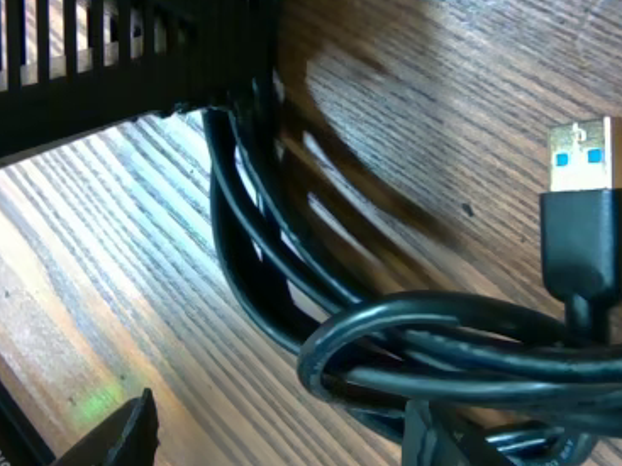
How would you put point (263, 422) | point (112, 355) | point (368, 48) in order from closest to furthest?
point (368, 48), point (263, 422), point (112, 355)

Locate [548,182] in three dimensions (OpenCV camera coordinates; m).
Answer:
(0.046, -0.010, 0.107)

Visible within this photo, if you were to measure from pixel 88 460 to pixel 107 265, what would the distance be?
14.4cm

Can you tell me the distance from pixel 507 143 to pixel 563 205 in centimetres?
1.8

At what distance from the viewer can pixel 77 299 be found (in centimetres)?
22.3

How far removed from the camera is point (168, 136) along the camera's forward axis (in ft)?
0.542

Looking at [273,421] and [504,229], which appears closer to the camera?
[504,229]

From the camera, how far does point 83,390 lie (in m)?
0.240

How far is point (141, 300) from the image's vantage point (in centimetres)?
19.6

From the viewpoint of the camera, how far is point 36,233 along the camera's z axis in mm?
229

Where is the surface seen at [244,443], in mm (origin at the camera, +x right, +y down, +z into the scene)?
(-22, 70, 182)

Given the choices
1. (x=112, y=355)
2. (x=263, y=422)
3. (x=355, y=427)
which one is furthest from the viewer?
(x=112, y=355)

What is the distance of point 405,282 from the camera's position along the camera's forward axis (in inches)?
5.16

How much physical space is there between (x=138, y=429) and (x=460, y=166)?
8.0cm

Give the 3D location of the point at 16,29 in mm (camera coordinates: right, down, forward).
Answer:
(-49, -34, 89)

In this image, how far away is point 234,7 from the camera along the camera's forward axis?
0.115 m

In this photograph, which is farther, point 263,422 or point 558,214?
point 263,422

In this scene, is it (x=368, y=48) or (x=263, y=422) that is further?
(x=263, y=422)

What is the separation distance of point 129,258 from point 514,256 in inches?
5.22

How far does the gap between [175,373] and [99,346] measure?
4.7 cm

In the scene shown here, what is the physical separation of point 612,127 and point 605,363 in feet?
0.128

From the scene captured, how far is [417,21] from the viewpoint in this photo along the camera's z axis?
4.46 inches

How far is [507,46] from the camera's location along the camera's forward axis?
0.105 m
